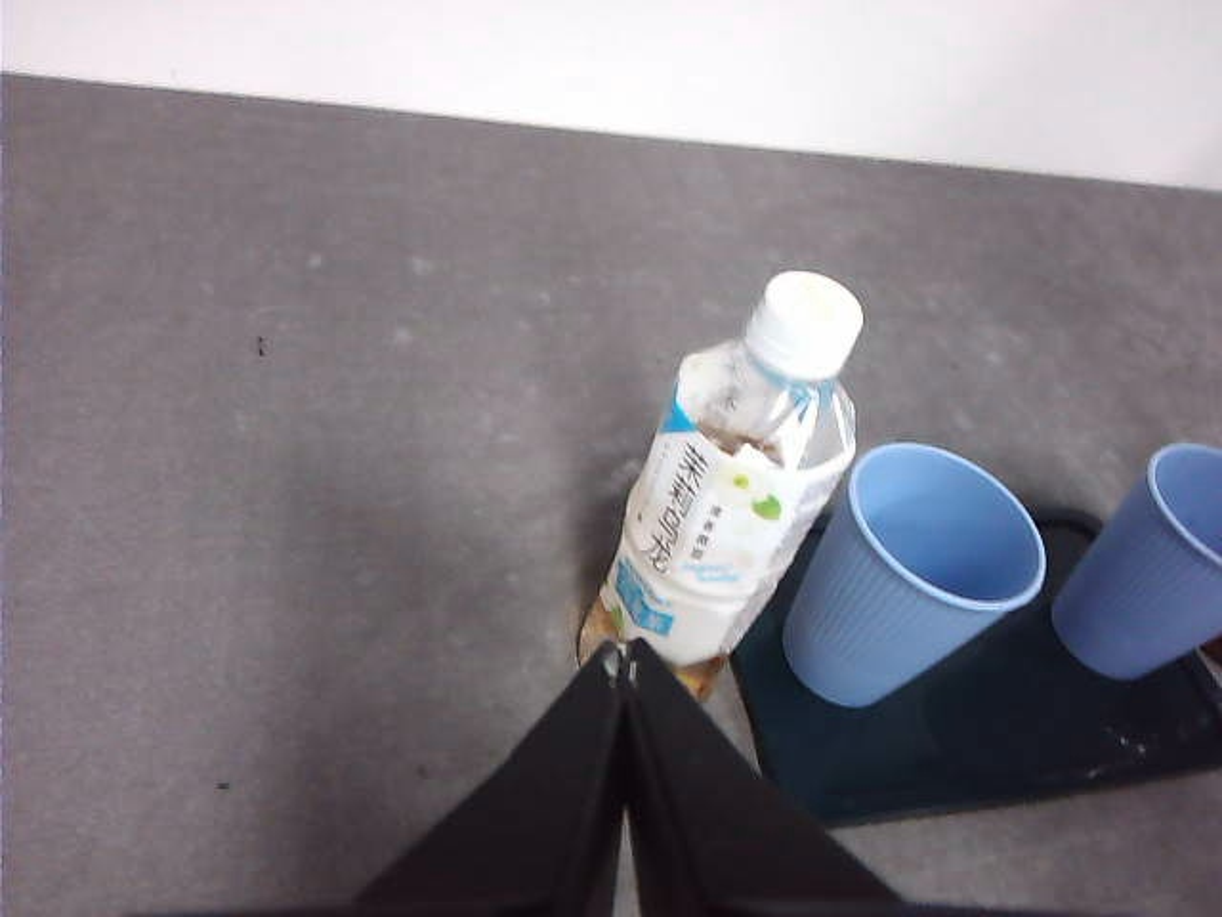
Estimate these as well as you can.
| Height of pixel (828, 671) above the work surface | 3.0 centimetres |
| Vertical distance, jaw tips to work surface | 24.0 centimetres |
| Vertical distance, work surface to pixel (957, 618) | 10.1 centimetres |
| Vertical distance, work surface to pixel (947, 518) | 8.4 centimetres |
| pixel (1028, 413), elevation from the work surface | 0.0 centimetres |
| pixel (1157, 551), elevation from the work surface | 9.2 centimetres |
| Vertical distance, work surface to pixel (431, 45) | 5.2 centimetres |
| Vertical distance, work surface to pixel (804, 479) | 16.3 centimetres |
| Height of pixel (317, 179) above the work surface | 0.0 centimetres |
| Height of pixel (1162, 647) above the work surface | 4.2 centimetres |
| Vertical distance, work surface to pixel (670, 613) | 8.3 centimetres |
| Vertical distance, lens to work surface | 34.9 centimetres |
